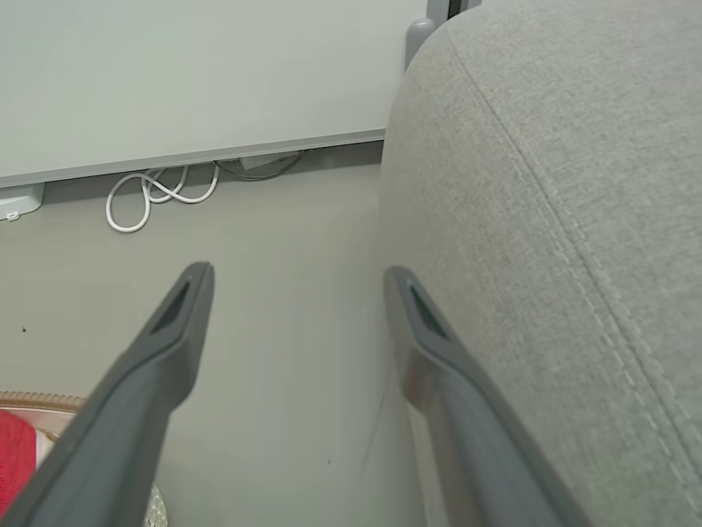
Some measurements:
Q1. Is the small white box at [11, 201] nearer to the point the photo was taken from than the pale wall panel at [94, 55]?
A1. no

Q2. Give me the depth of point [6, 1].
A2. Around 18.6 inches.

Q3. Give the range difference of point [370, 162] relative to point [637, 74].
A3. Depth difference is 22.1 inches.

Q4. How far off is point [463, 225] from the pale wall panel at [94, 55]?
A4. Roughly 22.8 inches in a straight line.

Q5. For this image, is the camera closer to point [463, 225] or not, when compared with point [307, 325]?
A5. yes

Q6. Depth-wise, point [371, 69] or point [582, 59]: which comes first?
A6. Point [582, 59] is in front.

